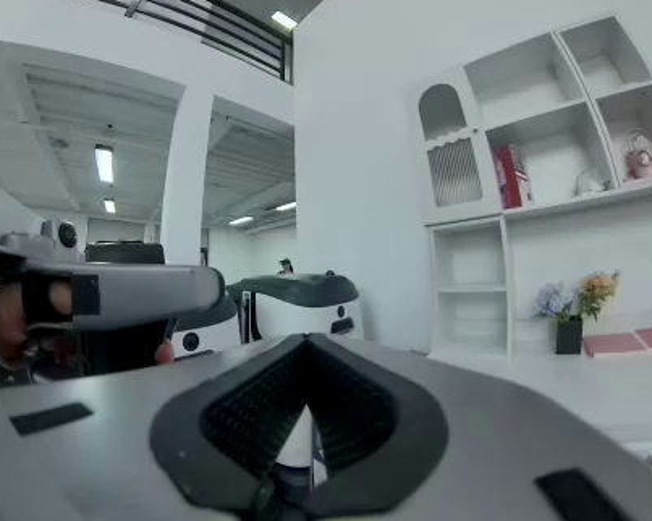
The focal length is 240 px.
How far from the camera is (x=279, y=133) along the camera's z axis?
1.947 m

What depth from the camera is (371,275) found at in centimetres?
142.2

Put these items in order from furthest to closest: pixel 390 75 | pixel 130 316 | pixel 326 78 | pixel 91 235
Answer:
pixel 91 235 > pixel 326 78 > pixel 390 75 > pixel 130 316

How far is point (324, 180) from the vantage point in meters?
1.660

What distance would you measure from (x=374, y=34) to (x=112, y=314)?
198.5 centimetres

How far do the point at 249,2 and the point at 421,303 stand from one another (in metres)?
5.330

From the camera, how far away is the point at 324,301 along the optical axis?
41.15 inches

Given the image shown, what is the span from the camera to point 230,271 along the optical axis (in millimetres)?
6036

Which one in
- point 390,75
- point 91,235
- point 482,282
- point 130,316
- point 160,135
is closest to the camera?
point 130,316

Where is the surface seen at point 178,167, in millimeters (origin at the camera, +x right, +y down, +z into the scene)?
(-892, -528, 1246)

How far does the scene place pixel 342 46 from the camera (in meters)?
1.438

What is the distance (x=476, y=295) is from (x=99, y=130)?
348.0 centimetres

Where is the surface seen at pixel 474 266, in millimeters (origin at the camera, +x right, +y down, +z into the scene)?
(660, 46, 1013)

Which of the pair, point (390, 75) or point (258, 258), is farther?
point (258, 258)

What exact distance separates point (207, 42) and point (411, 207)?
2278mm

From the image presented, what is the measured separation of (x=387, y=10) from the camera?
112.5cm

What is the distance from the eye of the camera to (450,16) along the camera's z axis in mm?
864

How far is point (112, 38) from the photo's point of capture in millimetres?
788

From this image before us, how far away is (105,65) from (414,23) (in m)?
1.971

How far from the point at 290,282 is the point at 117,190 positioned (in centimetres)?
435.0

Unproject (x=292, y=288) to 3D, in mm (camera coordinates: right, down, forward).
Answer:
(-142, 121, 1036)

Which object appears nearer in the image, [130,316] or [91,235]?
[130,316]

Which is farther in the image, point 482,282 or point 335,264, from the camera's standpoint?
point 335,264
